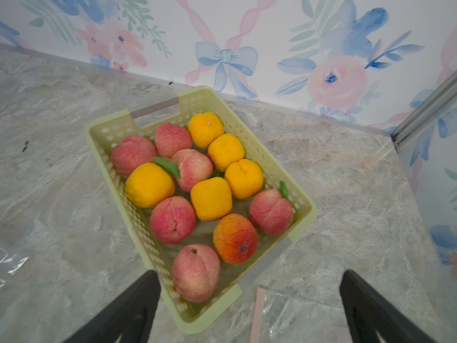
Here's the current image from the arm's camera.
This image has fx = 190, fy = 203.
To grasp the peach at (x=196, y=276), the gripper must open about 57 mm.
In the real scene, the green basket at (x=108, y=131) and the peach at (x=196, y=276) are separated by 242 mm, point to point.
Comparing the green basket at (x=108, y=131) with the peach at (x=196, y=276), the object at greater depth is the green basket.
